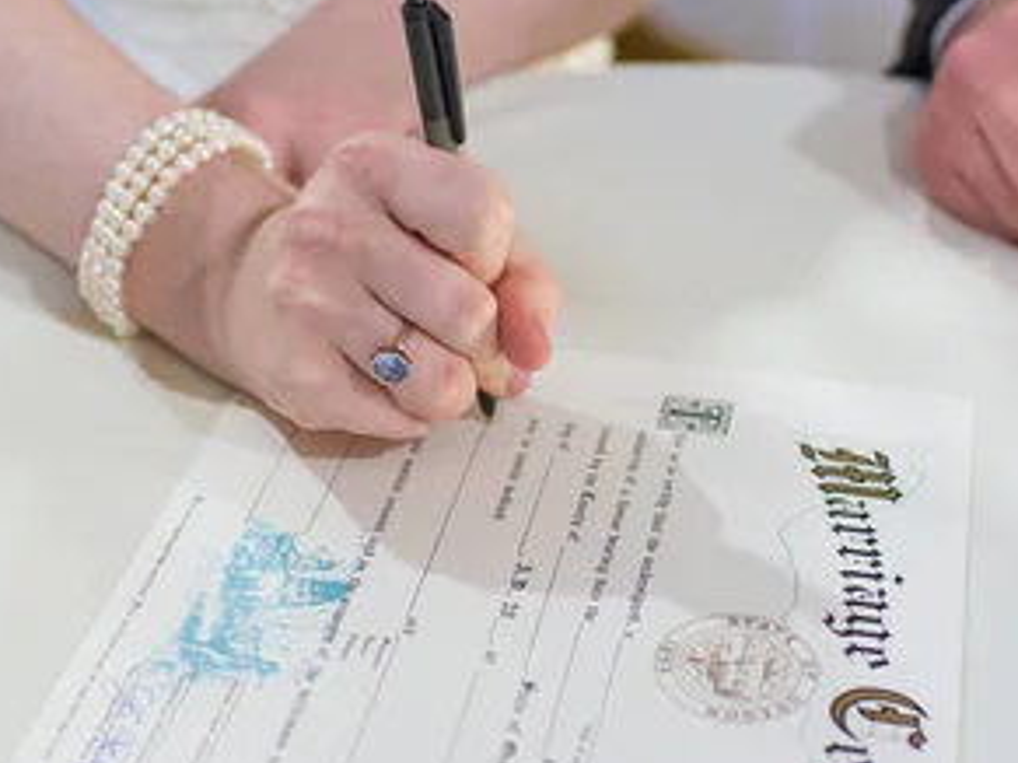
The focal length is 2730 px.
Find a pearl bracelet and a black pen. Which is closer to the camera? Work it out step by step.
Pearl bracelet: pixel (148, 201), depth ~ 81.4 cm
Black pen: pixel (439, 92), depth ~ 73.6 cm
Depths: 73.6 < 81.4
Answer: black pen
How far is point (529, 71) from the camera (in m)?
0.962
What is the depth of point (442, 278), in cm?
73.2
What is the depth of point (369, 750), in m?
0.673
